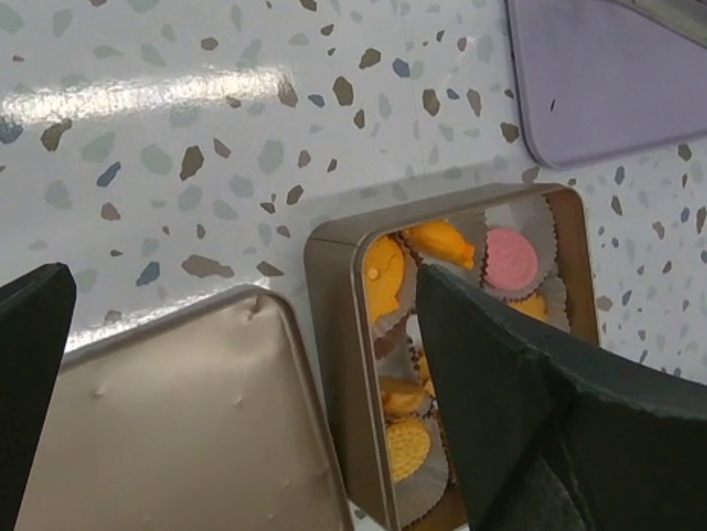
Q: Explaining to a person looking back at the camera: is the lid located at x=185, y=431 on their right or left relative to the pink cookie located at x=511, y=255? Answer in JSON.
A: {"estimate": "right"}
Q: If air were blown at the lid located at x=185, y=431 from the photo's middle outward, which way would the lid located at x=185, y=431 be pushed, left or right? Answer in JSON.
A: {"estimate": "left"}
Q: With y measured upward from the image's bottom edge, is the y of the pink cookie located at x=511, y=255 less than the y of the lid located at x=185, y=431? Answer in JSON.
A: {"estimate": "no"}
